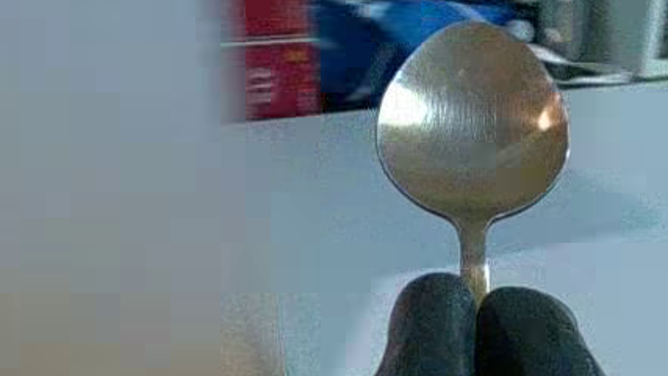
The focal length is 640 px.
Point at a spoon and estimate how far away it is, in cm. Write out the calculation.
Pixel: (471, 135)
Endpoints: (412, 199), (559, 95)
Size in the image = sqrt((559 - 412)**2 + (199 - 95)**2) = 180 px
Real size ~ 3.7 cm
Distance from the camera = focal length * real size / size in the image = 640 * 3.7 / 180 = 13.2 cm
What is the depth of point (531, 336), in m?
0.079
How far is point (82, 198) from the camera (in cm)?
16.6
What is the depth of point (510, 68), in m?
0.134
